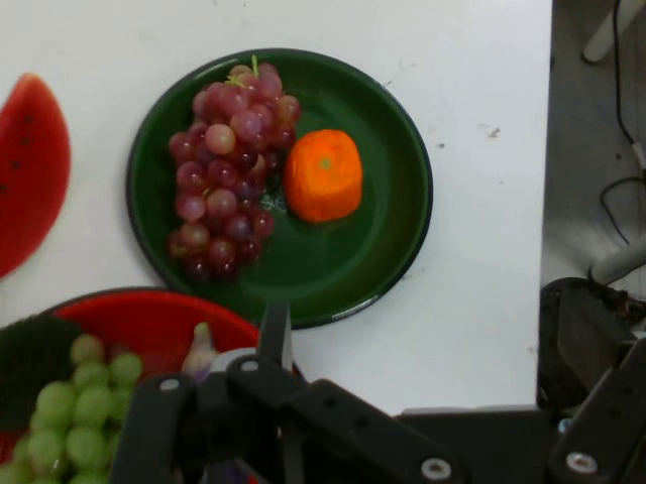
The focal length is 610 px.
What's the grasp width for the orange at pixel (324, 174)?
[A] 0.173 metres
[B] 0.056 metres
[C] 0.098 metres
B
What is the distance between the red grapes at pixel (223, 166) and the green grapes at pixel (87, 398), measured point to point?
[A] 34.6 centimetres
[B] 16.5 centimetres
B
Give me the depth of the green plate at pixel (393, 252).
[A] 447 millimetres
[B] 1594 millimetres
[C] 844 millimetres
A
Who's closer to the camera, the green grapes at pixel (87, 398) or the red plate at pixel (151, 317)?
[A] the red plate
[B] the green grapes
B
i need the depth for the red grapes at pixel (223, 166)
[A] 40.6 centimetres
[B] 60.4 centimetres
A
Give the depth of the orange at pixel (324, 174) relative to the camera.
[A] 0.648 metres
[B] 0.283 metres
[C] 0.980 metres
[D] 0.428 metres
D
